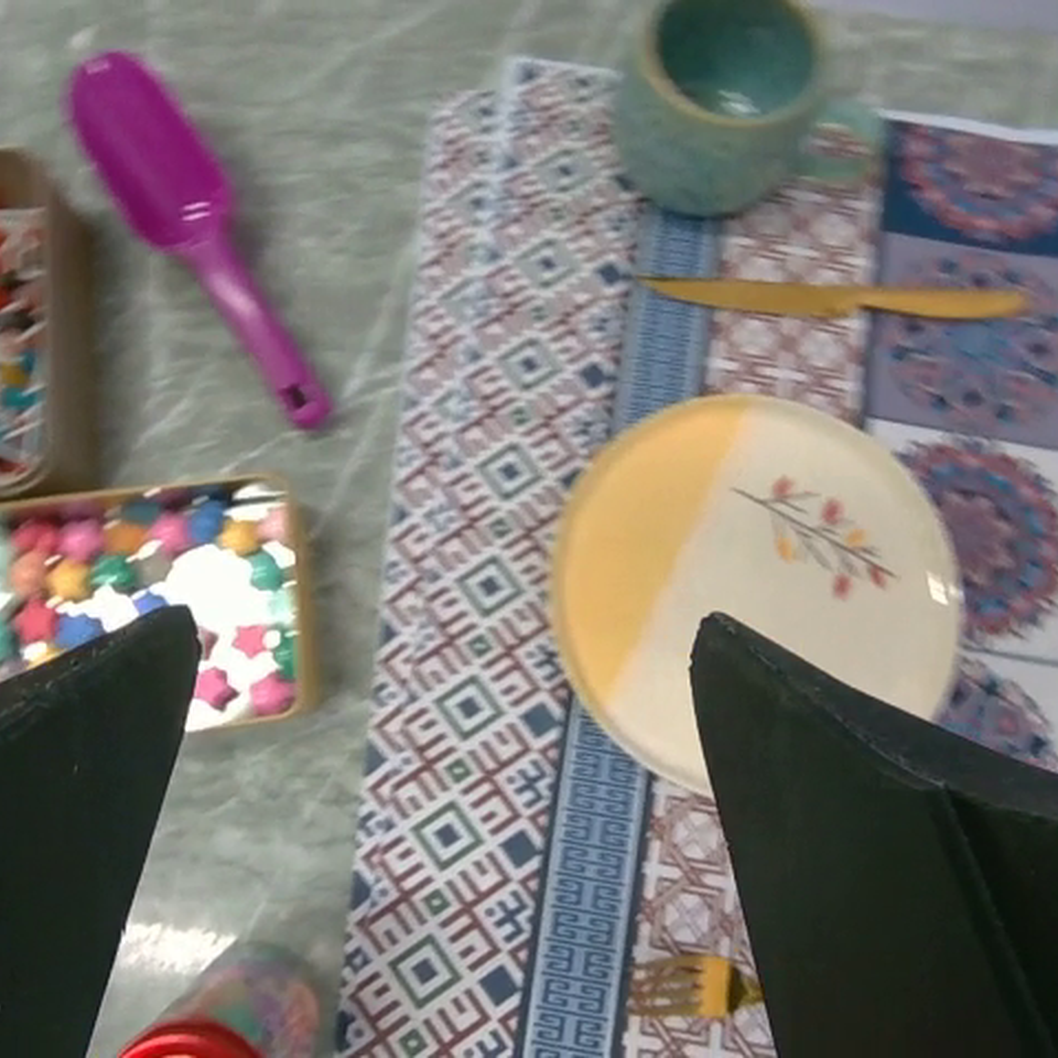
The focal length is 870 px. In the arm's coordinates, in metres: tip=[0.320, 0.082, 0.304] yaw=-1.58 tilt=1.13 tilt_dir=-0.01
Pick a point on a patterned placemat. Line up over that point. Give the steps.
Patterned placemat: pixel (527, 865)
Where the gripper would land: (470, 707)
Error right in the picture ≈ 0.027 m
Error up in the picture ≈ -0.075 m
Picture right, in the arm's axes = (cos(yaw), sin(yaw)) = (cos(-1.58), sin(-1.58)) = (-0.009, -1.000)
Picture up, in the arm's axes = (-sin(yaw), cos(yaw)) = (1.000, -0.009)
Move = error right * picture right + error up * picture up = 0.027 * (-0.009, -1.000) + (-0.075) * (1.000, -0.009) = (-0.075, -0.026) m
Goal = tip + move = (0.320, 0.082) + (-0.075, -0.026) = (0.245, 0.056) m
Distance to move = sqrt((-0.075)^2 + (-0.026)^2) = 0.079 m
Lined up already (within 0.02 m)? 0.079 >= 0.02, so no
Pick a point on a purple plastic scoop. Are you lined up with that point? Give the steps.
Purple plastic scoop: pixel (139, 142)
Where the gripper would land: (470, 707)
Error right in the picture ≈ -0.172 m
Error up in the picture ≈ 0.286 m
Picture right, in the arm's axes = (cos(yaw), sin(yaw)) = (cos(-1.58), sin(-1.58)) = (-0.009, -1.000)
Picture up, in the arm's axes = (-sin(yaw), cos(yaw)) = (1.000, -0.009)
Move = error right * picture right + error up * picture up = -0.172 * (-0.009, -1.000) + 0.286 * (1.000, -0.009) = (0.288, 0.169) m
Goal = tip + move = (0.320, 0.082) + (0.288, 0.169) = (0.608, 0.251) m
Distance to move = sqrt(0.288^2 + 0.169^2) = 0.334 m
Lined up (within 0.02 m)? 0.334 >= 0.02, so no
